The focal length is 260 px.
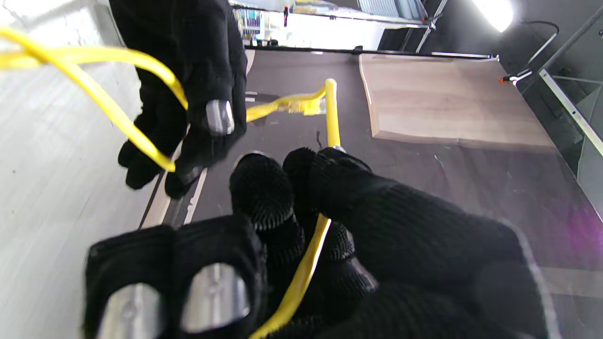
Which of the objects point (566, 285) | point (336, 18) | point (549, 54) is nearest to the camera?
point (566, 285)

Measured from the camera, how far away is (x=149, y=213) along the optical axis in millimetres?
556

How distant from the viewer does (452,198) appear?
0.639 metres

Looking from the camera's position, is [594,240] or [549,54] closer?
[594,240]

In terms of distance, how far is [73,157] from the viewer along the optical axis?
1.123 ft

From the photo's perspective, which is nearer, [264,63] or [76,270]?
[76,270]

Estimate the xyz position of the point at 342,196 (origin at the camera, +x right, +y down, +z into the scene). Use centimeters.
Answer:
(1.3, 0.8, 7.6)

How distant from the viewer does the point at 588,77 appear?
1858 millimetres

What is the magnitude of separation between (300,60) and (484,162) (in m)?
0.711

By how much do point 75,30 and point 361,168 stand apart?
436 mm

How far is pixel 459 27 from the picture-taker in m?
3.202

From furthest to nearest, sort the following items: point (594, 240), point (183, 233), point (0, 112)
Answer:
point (594, 240)
point (0, 112)
point (183, 233)

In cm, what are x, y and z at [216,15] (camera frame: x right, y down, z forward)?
(-4.3, -8.1, 13.4)

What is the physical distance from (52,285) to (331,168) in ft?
1.381

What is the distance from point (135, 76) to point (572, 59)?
296.2 cm

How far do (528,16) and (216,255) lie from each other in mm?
3468

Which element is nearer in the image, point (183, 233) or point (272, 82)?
point (183, 233)

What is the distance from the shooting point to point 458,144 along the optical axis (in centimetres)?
75.2

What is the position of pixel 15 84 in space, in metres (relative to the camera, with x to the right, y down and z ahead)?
(-0.291, -0.088, 0.259)

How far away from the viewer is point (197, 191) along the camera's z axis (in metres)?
0.608

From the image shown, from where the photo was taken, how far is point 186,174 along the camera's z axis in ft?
0.583

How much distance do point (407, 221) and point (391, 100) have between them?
0.888 meters

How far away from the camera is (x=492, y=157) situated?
73.0 centimetres
